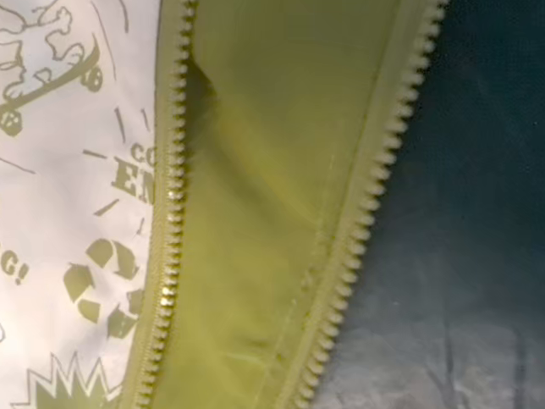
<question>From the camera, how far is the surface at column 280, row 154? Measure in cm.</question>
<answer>Around 14.9 centimetres</answer>
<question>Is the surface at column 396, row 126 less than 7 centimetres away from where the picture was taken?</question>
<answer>No</answer>
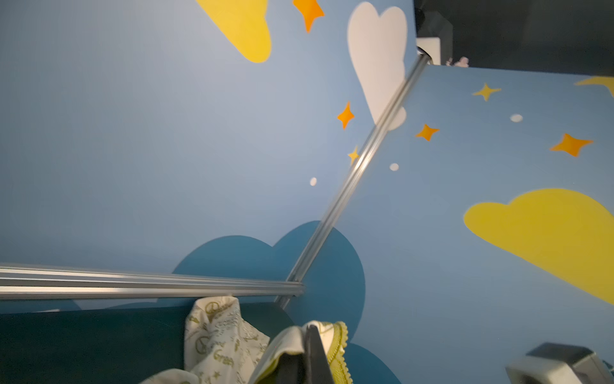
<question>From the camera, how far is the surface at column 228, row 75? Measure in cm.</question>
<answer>Around 35.4 centimetres</answer>
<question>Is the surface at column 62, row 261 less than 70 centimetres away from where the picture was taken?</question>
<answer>Yes</answer>
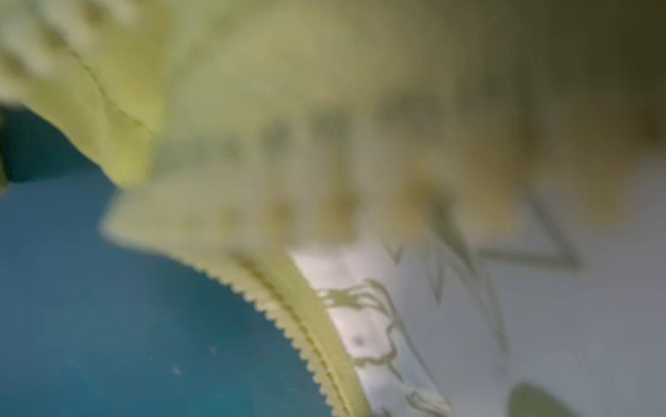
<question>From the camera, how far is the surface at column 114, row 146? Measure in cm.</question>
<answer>Around 10.2 centimetres</answer>
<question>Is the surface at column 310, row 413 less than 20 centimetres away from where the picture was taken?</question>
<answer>Yes</answer>
